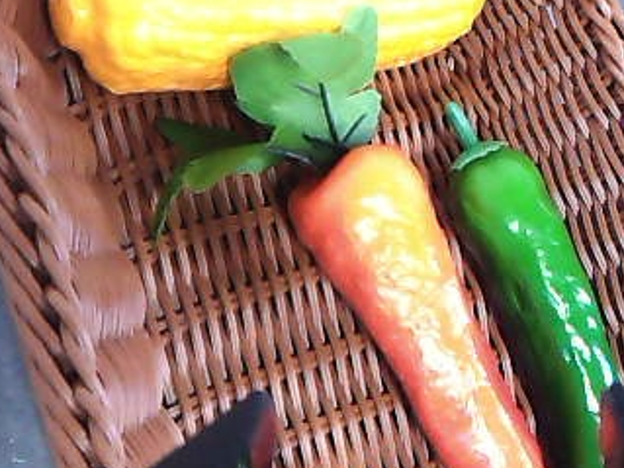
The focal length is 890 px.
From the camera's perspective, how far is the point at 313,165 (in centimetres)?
26.3

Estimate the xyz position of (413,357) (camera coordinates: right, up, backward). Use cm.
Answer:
(3.0, -3.7, -26.3)

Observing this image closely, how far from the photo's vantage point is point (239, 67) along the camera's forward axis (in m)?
0.246

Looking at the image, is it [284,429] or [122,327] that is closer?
[122,327]

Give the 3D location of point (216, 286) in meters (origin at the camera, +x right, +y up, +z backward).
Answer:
(-0.028, -0.016, -0.274)

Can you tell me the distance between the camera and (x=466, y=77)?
31.4 cm

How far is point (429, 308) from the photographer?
260 millimetres

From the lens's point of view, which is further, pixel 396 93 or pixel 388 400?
pixel 396 93

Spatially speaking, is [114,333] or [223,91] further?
[223,91]

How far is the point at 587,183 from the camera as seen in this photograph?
288 mm

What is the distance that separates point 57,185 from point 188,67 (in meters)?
0.050

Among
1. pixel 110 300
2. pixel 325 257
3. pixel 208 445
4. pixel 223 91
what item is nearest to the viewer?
pixel 208 445

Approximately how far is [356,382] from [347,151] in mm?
74

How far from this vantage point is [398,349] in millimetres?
264

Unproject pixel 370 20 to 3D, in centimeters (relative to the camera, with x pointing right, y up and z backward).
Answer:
(1.7, 6.2, -25.7)

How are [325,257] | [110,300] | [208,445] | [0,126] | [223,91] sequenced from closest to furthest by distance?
[208,445] → [0,126] → [110,300] → [325,257] → [223,91]

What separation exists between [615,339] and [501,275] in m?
0.046

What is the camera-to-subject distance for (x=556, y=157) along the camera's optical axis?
0.293 metres

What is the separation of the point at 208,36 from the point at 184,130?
4.0 cm

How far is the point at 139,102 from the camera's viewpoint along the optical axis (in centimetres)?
27.8

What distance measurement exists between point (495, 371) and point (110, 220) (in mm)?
123

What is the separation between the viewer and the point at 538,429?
0.985 feet

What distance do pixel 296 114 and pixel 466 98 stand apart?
3.33 inches
